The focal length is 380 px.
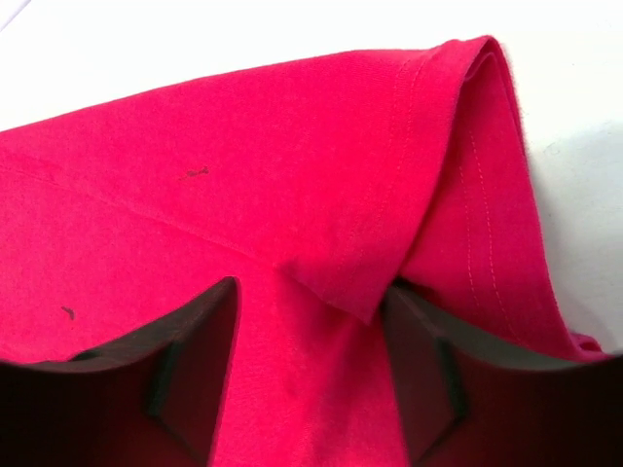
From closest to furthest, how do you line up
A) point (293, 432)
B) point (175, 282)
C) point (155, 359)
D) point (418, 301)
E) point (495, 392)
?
point (495, 392)
point (155, 359)
point (418, 301)
point (293, 432)
point (175, 282)

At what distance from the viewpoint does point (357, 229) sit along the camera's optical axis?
0.144m

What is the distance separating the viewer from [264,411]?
0.570 feet

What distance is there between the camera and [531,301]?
0.119 meters

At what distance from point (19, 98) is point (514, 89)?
1.030ft

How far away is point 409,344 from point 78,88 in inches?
9.88

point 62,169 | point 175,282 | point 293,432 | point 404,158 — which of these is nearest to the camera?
point 404,158

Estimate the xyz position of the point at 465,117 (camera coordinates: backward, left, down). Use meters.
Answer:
(-0.133, -0.055, -0.040)

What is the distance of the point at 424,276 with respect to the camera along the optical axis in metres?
0.136

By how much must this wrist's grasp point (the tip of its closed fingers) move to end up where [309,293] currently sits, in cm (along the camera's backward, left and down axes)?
(-1.3, -0.3, 0.7)

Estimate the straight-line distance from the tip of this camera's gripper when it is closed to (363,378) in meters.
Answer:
0.046

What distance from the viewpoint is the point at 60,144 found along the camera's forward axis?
0.238 metres

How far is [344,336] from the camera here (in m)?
0.154

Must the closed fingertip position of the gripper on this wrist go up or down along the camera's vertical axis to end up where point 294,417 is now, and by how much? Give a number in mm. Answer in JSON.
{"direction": "down", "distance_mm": 62}

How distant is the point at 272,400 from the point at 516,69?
163 millimetres

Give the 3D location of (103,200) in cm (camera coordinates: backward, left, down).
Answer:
(-22.6, 12.2, -1.9)

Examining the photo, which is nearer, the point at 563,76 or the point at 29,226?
the point at 563,76

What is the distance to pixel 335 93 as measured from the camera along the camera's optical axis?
15.6 centimetres

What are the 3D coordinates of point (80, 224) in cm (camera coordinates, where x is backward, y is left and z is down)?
(-23.9, 14.4, -0.5)

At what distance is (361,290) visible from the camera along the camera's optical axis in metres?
0.142

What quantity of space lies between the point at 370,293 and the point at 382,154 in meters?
0.052

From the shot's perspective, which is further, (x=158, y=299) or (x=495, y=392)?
(x=158, y=299)

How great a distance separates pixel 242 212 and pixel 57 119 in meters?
0.159

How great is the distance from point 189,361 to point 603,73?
14.6cm

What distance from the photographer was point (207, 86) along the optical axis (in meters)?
0.187

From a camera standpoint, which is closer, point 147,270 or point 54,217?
point 147,270

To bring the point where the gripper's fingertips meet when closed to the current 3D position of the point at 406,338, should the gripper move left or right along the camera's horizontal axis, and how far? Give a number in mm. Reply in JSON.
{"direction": "right", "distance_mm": 30}
